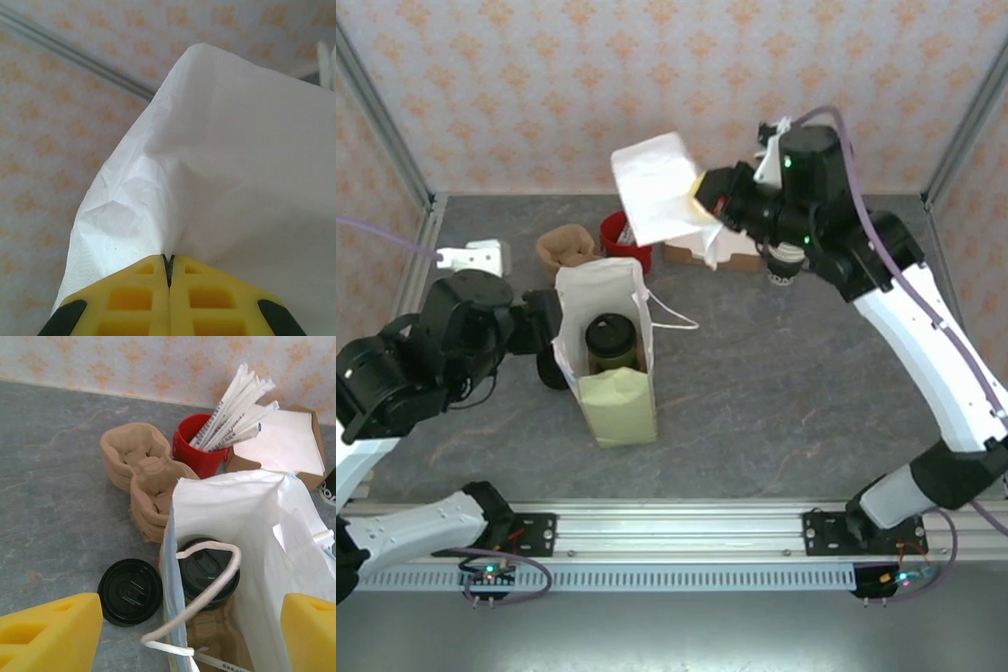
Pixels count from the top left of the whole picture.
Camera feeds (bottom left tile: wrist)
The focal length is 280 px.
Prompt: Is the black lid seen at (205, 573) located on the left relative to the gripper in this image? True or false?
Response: false

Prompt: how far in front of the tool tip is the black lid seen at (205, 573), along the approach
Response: 20 cm

